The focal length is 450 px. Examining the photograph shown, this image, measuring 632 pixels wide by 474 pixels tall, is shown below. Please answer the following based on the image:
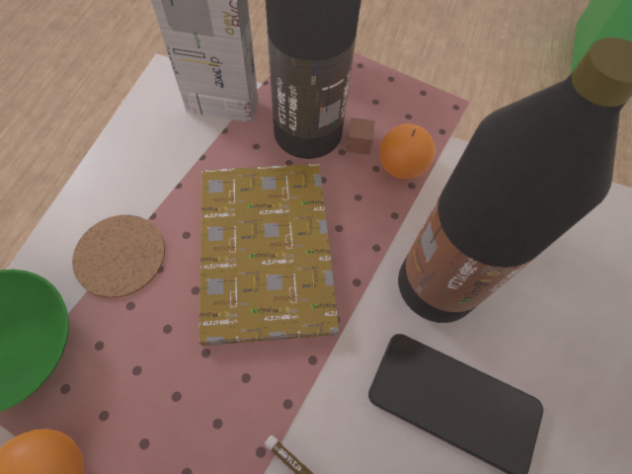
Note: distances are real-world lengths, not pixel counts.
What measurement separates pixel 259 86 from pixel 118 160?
0.208 meters

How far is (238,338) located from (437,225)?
8.77 inches

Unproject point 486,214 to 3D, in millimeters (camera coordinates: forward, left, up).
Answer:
(296, -110, 14)

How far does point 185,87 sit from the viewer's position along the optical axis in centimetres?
54.7

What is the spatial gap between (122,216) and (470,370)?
0.409 metres

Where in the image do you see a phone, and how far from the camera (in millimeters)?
(457, 404), 437 millimeters

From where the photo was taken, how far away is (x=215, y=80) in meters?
0.528

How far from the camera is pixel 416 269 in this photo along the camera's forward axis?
1.407 feet

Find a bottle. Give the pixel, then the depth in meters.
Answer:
(522, 184), 0.266 meters

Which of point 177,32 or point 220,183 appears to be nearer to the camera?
point 177,32

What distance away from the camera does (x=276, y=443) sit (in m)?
0.412

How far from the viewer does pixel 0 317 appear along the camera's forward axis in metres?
0.458

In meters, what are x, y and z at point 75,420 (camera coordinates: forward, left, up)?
(0.423, 0.227, -0.173)

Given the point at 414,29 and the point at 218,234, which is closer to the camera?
the point at 218,234

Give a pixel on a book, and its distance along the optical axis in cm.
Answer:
(265, 256), 48.8 cm

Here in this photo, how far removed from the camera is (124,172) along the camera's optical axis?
0.546 m

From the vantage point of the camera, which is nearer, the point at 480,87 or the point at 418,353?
the point at 418,353

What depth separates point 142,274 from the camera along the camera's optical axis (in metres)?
0.485

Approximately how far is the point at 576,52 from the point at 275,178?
1864mm

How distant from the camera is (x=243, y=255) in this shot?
0.487 metres
